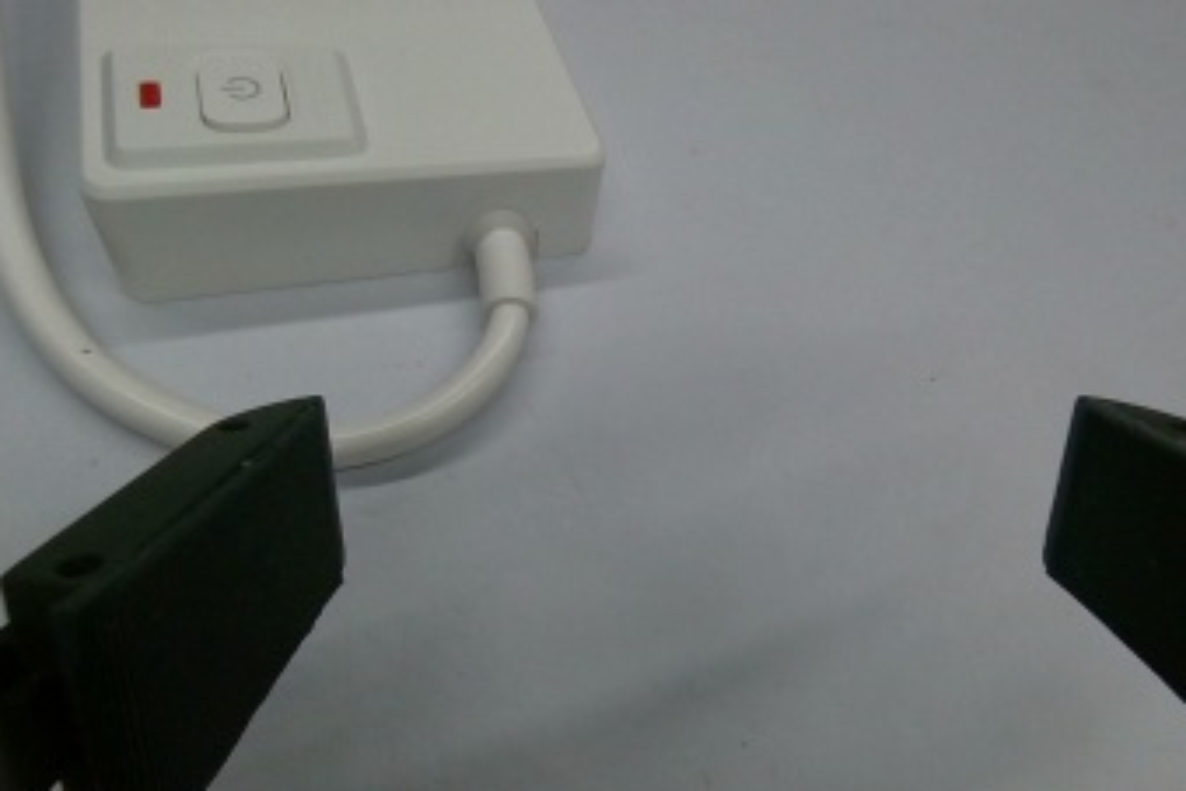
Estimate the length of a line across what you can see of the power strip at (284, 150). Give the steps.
True size ≈ 8.3 cm
Edge pixels: (82, 150), (599, 150)
Apparent size = 599 - 82 = 517 px
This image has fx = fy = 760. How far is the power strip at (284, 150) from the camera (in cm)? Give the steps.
Depth = focal length · true size / apparent size = 760 · 8.3 / 517 = 12.2 cm
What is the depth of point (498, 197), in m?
0.139
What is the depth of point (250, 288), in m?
0.137
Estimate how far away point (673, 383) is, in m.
0.147
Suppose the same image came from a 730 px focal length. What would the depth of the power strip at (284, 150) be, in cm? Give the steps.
Depth = focal length · true size / apparent size = 730 · 8.3 / 517 = 11.7 cm
